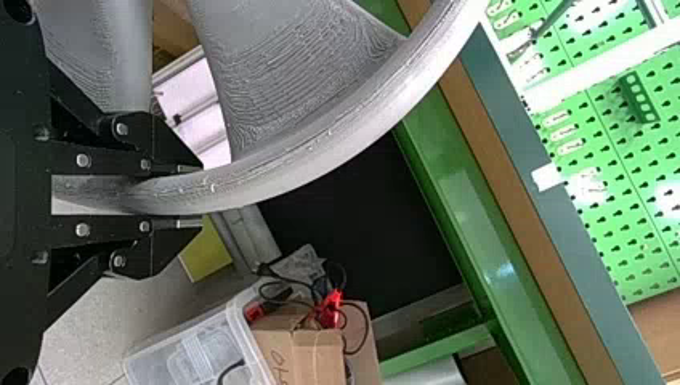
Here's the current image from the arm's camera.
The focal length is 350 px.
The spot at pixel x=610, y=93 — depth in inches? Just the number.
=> 42
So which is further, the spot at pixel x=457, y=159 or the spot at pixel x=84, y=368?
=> spot at pixel x=84, y=368
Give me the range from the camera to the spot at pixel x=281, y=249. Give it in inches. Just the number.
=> 52
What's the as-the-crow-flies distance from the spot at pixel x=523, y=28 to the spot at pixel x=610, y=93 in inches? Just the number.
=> 13
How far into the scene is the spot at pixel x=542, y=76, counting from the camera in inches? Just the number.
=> 43
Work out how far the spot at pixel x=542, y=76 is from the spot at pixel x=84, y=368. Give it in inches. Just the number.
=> 57
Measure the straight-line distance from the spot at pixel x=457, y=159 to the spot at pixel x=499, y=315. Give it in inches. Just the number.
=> 8
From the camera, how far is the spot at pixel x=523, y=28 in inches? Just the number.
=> 43
